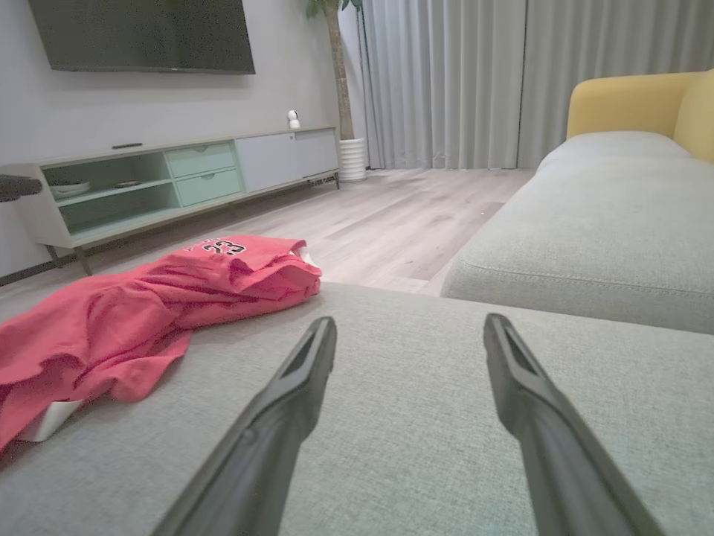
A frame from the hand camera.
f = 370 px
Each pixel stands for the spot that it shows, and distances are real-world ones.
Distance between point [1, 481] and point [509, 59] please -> 152.6 inches.
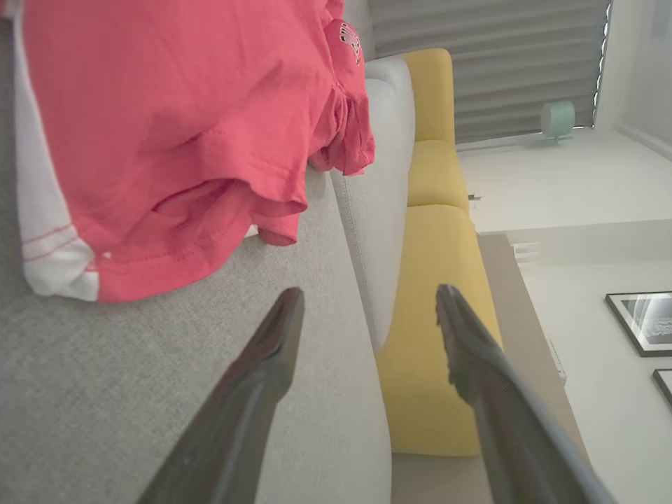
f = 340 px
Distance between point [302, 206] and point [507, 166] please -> 121.9 inches.
